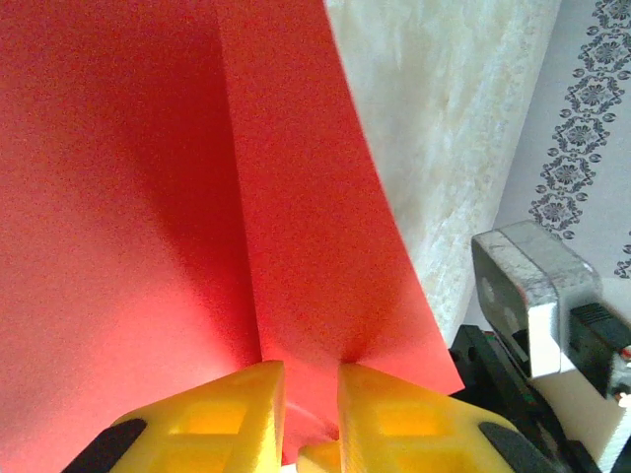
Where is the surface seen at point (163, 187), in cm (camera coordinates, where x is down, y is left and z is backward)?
(-1.3, 3.5, -9.3)

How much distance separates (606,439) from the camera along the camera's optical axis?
140mm

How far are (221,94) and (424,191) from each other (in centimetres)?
19.3

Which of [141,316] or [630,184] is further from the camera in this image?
[630,184]

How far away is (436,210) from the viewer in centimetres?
29.9

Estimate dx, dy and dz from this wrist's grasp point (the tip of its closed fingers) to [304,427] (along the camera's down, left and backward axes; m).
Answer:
(0.037, 0.003, -0.053)

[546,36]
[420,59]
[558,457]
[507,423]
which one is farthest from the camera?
[546,36]

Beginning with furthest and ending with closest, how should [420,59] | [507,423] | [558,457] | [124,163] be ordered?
[420,59]
[558,457]
[124,163]
[507,423]

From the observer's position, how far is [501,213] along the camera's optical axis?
0.636 meters

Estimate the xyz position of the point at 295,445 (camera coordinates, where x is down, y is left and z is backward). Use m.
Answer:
(0.082, 0.005, -0.153)

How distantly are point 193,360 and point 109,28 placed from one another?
8.9 centimetres

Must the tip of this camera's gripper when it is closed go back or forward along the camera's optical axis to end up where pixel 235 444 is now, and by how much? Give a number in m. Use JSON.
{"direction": "back", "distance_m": 0.036}

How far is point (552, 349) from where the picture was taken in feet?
0.407

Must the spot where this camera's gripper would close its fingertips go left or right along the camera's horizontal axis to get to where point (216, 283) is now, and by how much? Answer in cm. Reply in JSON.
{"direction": "left", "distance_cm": 2.8}

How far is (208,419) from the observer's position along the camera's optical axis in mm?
72

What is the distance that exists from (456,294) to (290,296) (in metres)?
0.432

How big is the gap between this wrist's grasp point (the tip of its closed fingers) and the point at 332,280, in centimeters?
2.5

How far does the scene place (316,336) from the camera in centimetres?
10.0

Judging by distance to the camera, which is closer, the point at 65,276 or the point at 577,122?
the point at 65,276

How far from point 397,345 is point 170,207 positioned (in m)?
0.068

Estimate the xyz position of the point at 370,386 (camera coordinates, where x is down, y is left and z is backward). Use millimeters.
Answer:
(29, -12, -77)

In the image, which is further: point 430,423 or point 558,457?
point 558,457

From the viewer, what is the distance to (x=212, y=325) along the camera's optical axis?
119mm

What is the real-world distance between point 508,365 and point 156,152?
16.1 centimetres

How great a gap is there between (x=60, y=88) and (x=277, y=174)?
44 mm

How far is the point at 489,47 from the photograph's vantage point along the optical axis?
0.963ft

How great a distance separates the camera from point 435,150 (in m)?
0.255
